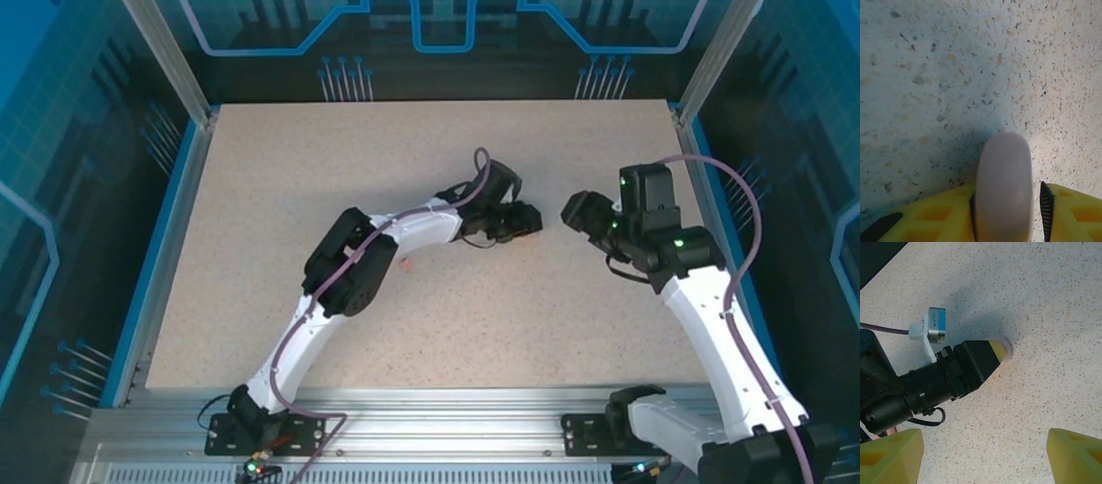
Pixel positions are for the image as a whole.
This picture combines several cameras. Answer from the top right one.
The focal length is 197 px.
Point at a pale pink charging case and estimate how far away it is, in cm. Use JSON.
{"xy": [1002, 161], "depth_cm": 6.6}
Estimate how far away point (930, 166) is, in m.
0.081
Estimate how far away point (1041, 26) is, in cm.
12.4
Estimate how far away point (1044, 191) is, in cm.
8.3
